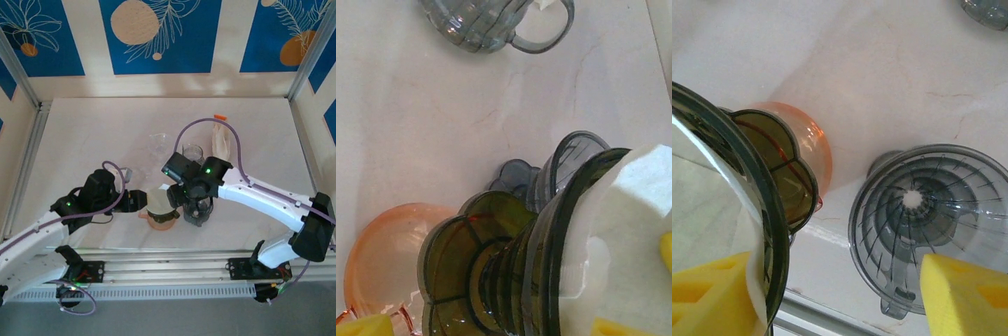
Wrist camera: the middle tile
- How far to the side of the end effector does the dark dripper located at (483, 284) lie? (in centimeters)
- Right: 0.2cm
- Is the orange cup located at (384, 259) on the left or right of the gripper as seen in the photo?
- Left
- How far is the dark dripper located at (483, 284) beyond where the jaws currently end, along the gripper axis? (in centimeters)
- Around 5.7cm
